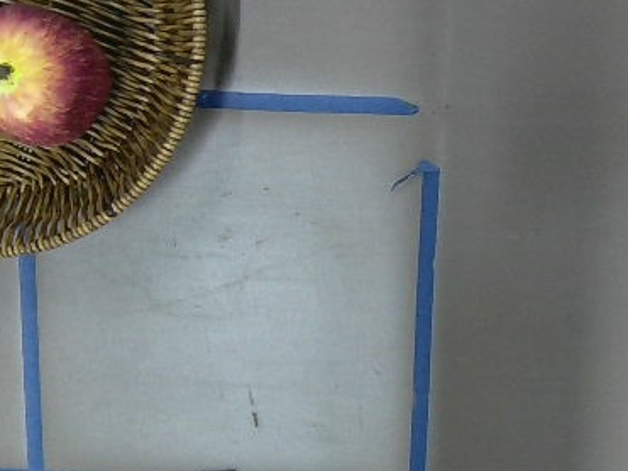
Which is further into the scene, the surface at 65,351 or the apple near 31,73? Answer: surface at 65,351
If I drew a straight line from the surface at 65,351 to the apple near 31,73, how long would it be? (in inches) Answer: 7.0
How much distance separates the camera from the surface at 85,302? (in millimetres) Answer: 483
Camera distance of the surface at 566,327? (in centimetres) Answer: 45.3
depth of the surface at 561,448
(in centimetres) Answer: 46.6
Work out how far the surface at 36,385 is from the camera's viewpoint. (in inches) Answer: 19.5
